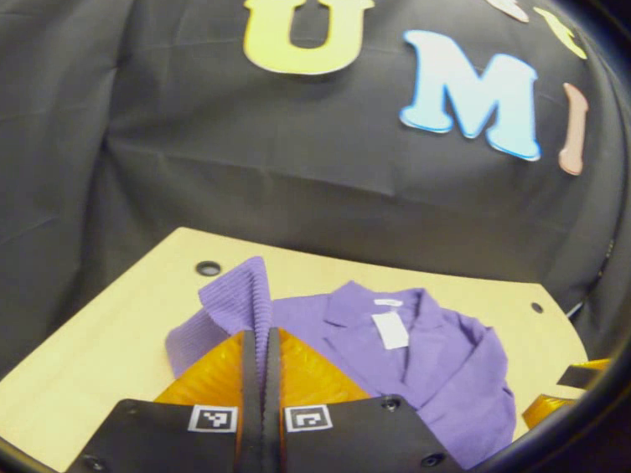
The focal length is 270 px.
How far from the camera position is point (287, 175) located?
0.64m

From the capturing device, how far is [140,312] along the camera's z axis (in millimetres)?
359

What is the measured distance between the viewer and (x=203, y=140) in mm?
633

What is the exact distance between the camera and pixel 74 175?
0.59 metres

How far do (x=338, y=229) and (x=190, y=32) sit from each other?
811 millimetres

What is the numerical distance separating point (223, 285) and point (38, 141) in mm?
814

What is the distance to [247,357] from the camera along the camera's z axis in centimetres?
10.5

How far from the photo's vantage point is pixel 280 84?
566 millimetres

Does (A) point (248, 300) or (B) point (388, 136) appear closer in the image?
(A) point (248, 300)

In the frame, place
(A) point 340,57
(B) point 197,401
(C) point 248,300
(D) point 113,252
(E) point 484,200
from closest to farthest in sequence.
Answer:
(B) point 197,401
(C) point 248,300
(A) point 340,57
(E) point 484,200
(D) point 113,252

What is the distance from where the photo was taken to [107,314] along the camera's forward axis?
12.81 inches

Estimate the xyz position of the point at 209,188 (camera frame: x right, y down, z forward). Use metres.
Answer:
(-0.289, -0.149, 0.684)

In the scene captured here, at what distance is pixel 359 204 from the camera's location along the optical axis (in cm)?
65.2

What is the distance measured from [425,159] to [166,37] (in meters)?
0.88

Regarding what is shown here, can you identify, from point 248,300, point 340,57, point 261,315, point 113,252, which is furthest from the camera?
point 113,252

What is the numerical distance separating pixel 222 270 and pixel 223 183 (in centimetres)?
28.9

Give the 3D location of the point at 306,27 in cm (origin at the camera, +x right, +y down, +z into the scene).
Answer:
(1.6, -63.6, 51.5)

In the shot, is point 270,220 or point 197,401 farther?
point 270,220

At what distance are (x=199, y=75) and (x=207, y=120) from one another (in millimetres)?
162

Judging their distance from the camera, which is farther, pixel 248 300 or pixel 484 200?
pixel 484 200

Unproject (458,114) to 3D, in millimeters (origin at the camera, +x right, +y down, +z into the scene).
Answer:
(374, -323, 531)

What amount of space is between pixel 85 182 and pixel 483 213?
1.26m

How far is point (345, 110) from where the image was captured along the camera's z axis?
0.57 m
